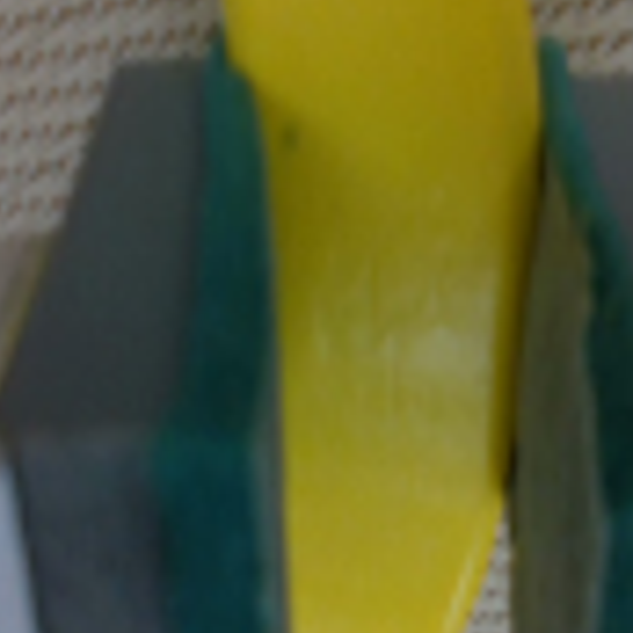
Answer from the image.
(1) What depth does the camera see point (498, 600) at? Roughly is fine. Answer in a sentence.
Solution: Point (498, 600) has a depth from the camera of 10 cm.
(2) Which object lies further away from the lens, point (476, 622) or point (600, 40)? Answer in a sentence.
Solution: Given point (476, 622) and point (600, 40), the farther one from the lens is point (476, 622).
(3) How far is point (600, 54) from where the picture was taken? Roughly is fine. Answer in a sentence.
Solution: Along the camera's viewing axis, point (600, 54) is 7 cm out.
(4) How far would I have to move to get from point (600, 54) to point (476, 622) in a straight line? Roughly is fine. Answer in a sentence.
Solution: Point (600, 54) and point (476, 622) are 5 cm apart.
